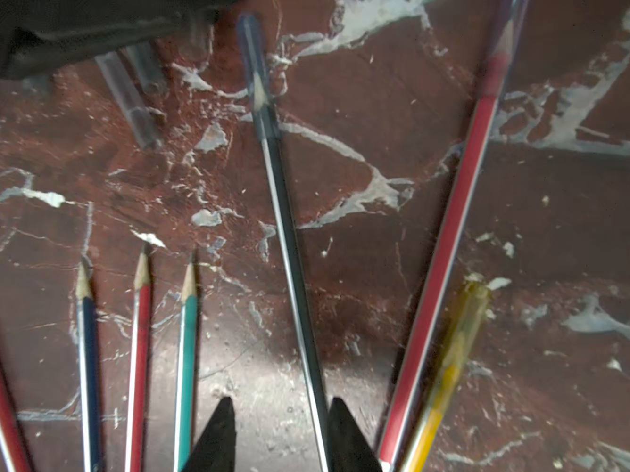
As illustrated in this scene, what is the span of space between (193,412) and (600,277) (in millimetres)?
171

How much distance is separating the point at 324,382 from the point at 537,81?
0.452 ft

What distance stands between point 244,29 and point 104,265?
0.374ft

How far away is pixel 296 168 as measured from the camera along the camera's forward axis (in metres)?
0.132

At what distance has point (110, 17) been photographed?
75 mm

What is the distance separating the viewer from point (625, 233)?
133 mm

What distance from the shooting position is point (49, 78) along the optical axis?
130 mm

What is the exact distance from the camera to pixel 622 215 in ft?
0.434

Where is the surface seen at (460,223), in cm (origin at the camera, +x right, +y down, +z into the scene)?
(5.3, -0.4, 12.5)

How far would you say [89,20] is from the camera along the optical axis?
7.1cm

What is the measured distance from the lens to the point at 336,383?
5.36 inches

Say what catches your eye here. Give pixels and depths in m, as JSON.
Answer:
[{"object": "dark pencil", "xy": [285, 229], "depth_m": 0.128}, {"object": "tip cap", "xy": [252, 53], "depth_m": 0.127}, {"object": "bare-tipped pencils", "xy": [138, 347], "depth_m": 0.130}, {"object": "yellow pencil", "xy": [446, 371], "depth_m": 0.128}]

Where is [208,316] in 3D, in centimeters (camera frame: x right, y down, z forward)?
(-4.7, 3.3, 13.5)

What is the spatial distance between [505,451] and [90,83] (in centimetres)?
22.6

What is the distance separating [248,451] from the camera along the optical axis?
137mm
